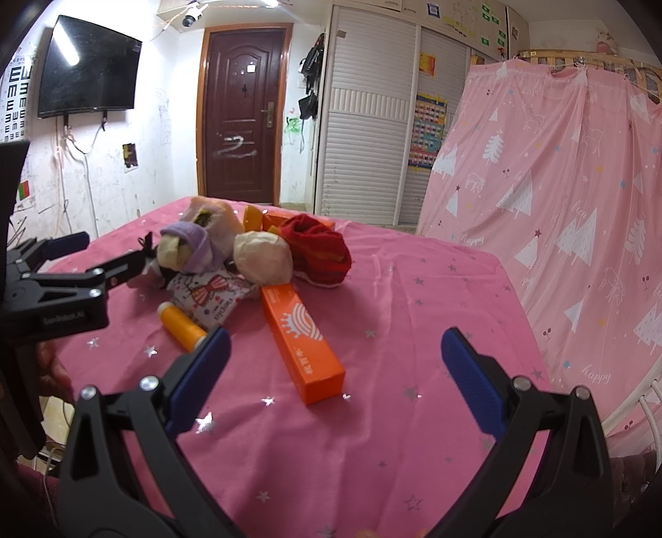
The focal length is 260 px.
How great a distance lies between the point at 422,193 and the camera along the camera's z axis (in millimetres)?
2211

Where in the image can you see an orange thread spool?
[182, 327]

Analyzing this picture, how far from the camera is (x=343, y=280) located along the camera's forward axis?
24.6 centimetres

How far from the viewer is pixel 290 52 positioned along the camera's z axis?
1.80 metres

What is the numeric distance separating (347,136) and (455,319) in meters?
1.92

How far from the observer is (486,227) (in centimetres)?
112.5

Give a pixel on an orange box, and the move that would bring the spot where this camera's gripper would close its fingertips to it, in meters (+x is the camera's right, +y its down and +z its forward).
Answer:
(302, 335), offset (-0.021, 0.008, 0.017)

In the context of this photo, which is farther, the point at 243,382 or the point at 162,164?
the point at 162,164

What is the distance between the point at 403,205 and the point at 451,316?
2.16 m

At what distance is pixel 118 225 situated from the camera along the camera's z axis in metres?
1.31

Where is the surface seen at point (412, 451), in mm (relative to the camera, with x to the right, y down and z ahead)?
(41, 101, 103)

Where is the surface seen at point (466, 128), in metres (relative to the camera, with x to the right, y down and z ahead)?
(0.797, -0.808, 1.249)

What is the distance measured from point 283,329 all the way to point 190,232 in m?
0.10

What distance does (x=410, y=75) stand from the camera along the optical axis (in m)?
1.62

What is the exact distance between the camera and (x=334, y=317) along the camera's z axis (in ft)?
0.65

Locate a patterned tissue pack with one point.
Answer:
(207, 296)

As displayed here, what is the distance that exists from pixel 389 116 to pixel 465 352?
6.935ft

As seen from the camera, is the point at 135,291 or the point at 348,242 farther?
the point at 348,242

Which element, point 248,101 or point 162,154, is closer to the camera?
point 162,154

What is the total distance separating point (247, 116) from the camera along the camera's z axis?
2.15m
